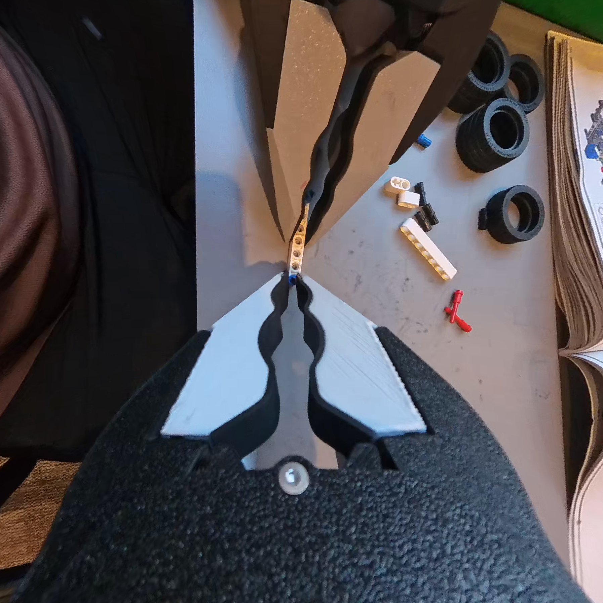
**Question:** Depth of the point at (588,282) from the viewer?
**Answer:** 21.6 centimetres

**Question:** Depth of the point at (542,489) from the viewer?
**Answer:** 23.3 centimetres

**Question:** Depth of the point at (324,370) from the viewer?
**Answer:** 8.0 centimetres

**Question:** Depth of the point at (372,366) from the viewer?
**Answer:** 8.2 centimetres

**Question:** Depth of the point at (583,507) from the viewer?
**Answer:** 24.3 centimetres

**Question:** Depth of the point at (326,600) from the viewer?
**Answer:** 3.8 centimetres

